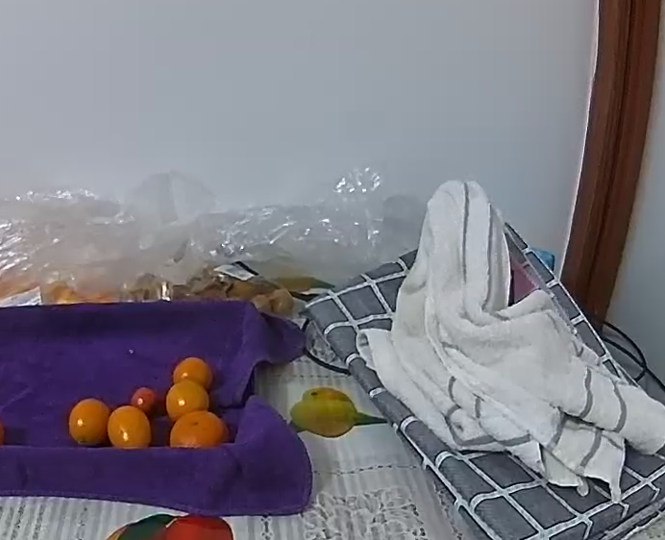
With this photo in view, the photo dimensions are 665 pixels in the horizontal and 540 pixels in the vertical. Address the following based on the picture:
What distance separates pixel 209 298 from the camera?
0.567m

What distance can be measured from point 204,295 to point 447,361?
0.256 metres

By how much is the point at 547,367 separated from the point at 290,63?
388 mm

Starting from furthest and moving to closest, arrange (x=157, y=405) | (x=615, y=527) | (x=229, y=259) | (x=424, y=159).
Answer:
1. (x=424, y=159)
2. (x=229, y=259)
3. (x=157, y=405)
4. (x=615, y=527)

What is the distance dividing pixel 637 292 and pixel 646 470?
12.09 inches

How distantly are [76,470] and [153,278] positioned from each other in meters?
0.244

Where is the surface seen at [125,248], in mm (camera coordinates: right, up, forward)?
(-202, 26, 561)

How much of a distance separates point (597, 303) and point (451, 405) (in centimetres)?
38.8

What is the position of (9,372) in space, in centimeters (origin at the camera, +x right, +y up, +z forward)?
(-28.9, -8.3, 46.9)

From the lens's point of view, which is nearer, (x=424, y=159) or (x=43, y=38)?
(x=43, y=38)

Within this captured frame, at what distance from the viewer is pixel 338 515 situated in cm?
35.6

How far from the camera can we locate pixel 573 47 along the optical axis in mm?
613

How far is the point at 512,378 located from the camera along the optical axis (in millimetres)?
390

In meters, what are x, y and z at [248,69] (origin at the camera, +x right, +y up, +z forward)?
(-0.080, 0.209, 0.583)

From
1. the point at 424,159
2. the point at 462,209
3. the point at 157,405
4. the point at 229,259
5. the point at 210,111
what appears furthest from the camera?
the point at 424,159

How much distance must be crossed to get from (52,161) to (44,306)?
0.172 meters

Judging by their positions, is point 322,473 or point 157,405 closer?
point 322,473

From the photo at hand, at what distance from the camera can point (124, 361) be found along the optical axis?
496mm

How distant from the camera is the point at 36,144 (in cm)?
57.5

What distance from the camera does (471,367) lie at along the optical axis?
0.409 m

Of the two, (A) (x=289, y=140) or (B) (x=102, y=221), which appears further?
(A) (x=289, y=140)

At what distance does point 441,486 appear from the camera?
0.376m

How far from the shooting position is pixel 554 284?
527 millimetres
